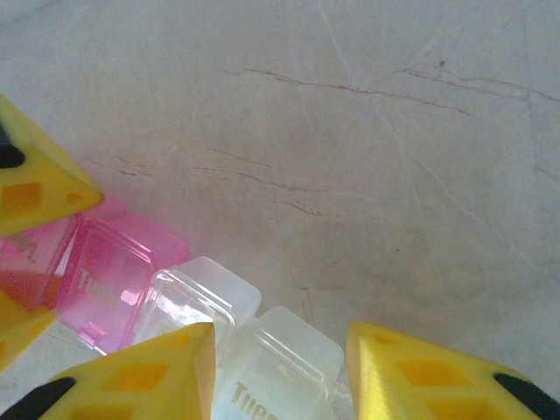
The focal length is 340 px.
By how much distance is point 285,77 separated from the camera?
0.10m

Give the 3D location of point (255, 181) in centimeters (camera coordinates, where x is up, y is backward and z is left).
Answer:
(0.9, -11.0, 0.6)

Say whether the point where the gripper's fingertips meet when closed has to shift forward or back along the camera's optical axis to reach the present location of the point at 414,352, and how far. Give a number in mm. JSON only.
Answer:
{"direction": "back", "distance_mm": 21}

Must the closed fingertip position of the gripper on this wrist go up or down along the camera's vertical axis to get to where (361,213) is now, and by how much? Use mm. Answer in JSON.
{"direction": "up", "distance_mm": 34}

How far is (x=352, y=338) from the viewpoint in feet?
0.28

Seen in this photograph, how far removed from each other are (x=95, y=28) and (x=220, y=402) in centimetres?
13.9

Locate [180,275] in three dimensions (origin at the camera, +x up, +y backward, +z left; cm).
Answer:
(-1.8, -9.8, 2.7)

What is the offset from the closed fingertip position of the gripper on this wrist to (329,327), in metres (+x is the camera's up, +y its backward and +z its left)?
(0.000, -0.011, -0.015)

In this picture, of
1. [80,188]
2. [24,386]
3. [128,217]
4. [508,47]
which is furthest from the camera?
[24,386]

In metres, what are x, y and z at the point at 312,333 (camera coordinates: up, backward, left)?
(-0.037, -0.102, -0.011)

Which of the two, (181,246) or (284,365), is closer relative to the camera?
(284,365)

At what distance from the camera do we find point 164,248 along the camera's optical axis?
0.11 meters

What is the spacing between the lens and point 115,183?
0.13 m

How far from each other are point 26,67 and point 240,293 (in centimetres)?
14.0

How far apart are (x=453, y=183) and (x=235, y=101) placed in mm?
68

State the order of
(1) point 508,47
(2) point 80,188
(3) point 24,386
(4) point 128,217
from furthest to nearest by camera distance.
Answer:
(3) point 24,386
(4) point 128,217
(2) point 80,188
(1) point 508,47

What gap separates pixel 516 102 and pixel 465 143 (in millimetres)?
14

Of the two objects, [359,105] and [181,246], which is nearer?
[359,105]

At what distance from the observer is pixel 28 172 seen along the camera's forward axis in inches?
3.23

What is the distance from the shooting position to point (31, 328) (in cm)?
11.1

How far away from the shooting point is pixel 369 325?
87 millimetres

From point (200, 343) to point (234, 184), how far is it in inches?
2.08

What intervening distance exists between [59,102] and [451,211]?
0.15 m

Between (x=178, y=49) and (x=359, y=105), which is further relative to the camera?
(x=178, y=49)

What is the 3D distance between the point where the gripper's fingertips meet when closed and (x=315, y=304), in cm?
1.8

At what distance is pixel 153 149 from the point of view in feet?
0.41

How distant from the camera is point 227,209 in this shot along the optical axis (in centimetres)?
11.5
